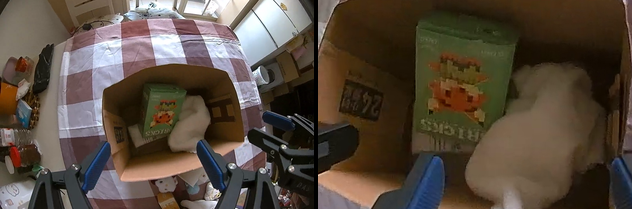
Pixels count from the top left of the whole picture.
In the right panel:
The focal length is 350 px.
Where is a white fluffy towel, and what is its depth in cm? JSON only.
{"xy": [538, 134], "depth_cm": 24.4}
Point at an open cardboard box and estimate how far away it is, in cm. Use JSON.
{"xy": [374, 27], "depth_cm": 28.4}
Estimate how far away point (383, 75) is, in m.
0.31
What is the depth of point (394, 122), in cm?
33.4
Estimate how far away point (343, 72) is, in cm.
26.8
